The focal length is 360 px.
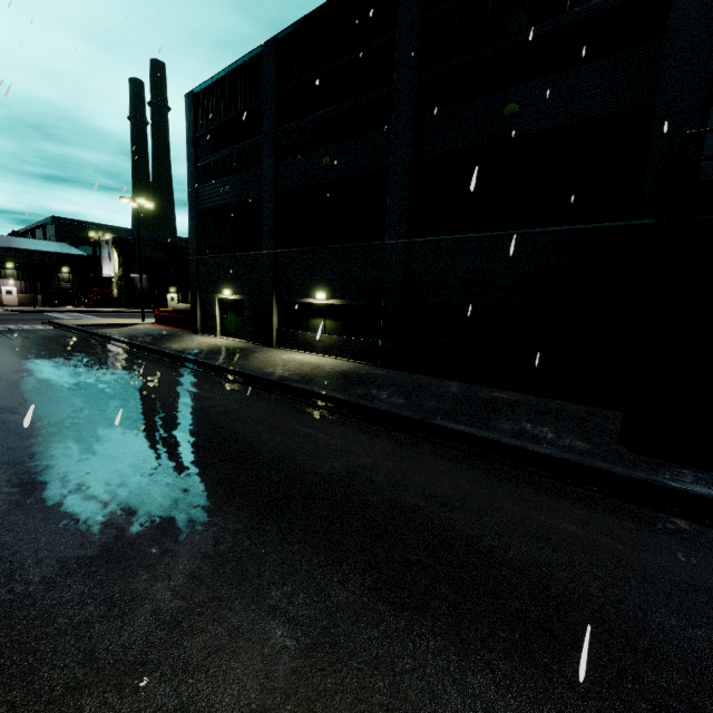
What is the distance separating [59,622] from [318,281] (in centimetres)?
1527

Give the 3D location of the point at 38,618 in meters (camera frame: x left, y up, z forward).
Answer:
(2.77, -2.28, 3.10)

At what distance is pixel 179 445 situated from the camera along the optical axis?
6773 mm

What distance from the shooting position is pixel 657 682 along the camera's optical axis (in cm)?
280

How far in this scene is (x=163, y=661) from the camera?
110 inches

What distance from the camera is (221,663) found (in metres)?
2.79

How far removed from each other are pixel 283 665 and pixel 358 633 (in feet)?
2.16

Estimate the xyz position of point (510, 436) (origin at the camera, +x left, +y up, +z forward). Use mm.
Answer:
(-3676, -1897, 8492)

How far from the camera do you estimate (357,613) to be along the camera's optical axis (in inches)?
130

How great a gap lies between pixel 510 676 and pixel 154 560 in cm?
355

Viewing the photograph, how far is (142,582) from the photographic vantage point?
3.54 meters

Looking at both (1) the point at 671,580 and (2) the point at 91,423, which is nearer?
(1) the point at 671,580

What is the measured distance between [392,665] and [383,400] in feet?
26.9

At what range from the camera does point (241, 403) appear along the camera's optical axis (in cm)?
952

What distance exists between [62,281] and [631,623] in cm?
6843

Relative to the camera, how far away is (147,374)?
1237 centimetres

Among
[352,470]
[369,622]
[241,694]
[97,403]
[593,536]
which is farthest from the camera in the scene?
[97,403]

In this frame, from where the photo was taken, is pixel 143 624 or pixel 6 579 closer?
pixel 143 624

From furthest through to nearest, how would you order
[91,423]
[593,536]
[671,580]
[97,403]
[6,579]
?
[97,403]
[91,423]
[593,536]
[671,580]
[6,579]

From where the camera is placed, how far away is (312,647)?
2951mm

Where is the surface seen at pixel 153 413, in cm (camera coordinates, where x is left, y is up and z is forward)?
(481, -136, 844)

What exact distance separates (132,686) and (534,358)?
11784mm

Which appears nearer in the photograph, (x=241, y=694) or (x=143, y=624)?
(x=241, y=694)
